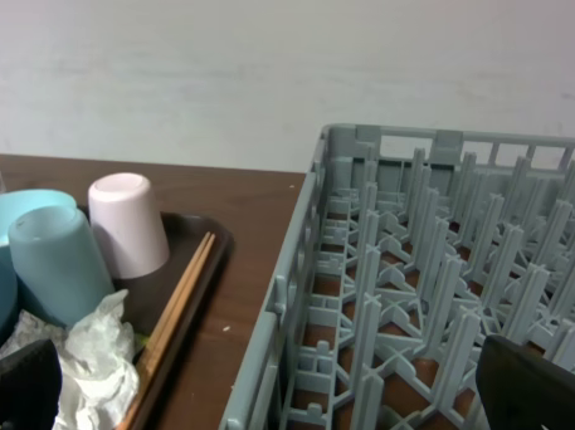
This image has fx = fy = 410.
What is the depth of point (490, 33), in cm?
49.6
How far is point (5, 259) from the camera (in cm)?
34.4
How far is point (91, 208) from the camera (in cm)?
36.4
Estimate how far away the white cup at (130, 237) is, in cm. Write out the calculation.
Actual span ~ 9.7 cm
Opposite edges: (112, 175), (142, 274)
Span in the image = sqrt((142 - 112)**2 + (274 - 175)**2) = 103 px
Distance from the camera = focal length * actual span / span in the image = 410 * 9.7 / 103 = 38.6 cm
